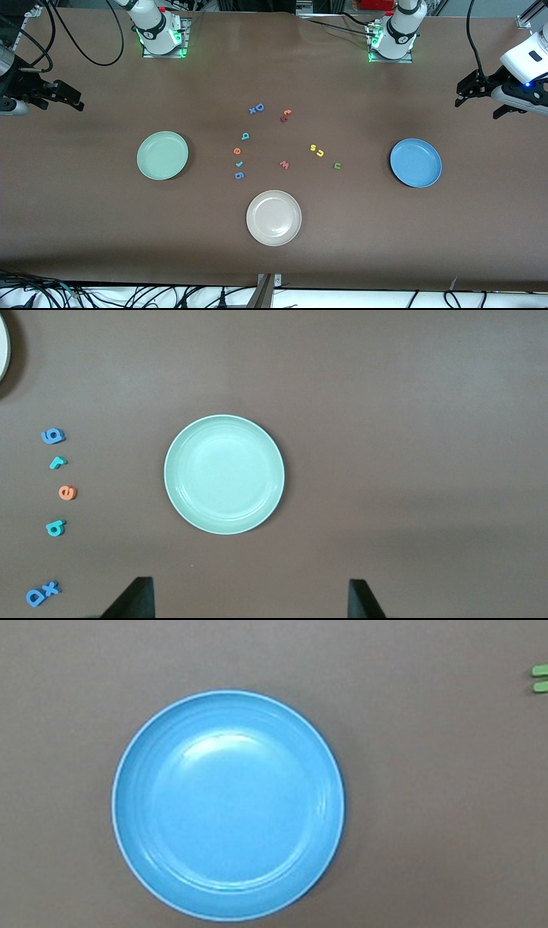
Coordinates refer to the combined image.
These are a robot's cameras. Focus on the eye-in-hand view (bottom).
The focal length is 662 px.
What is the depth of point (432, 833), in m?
0.590
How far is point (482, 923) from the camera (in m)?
0.591
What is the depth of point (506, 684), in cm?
58.8
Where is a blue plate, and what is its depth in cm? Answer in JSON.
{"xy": [230, 808], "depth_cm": 58.0}
